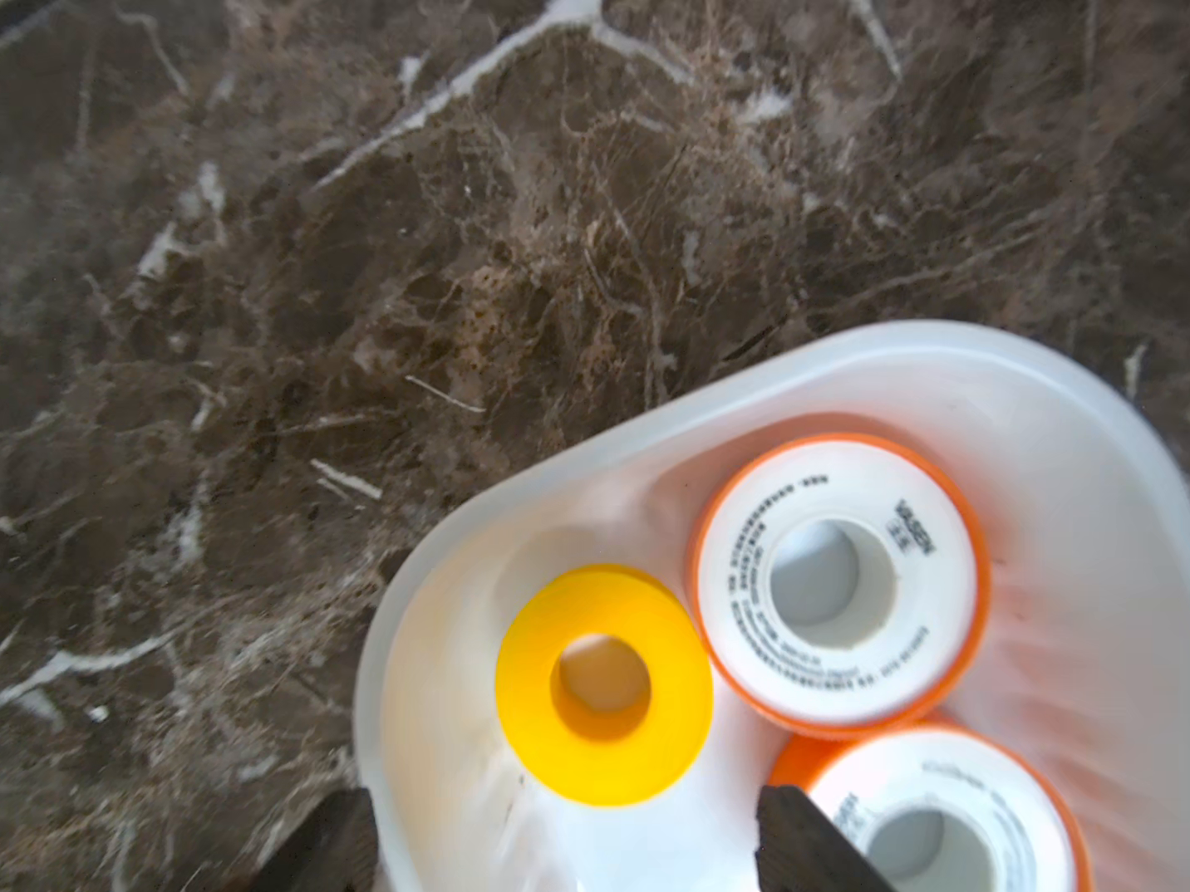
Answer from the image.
<question>need width of the plain yellow roll
(in m) A rough figure will do.</question>
<answer>0.06</answer>
<question>The plain yellow roll — depth in m? A rough figure will do.</question>
<answer>0.15</answer>
<question>Depth estimate for the white storage box, please. (in m) A rough figure will do.</question>
<answer>0.12</answer>
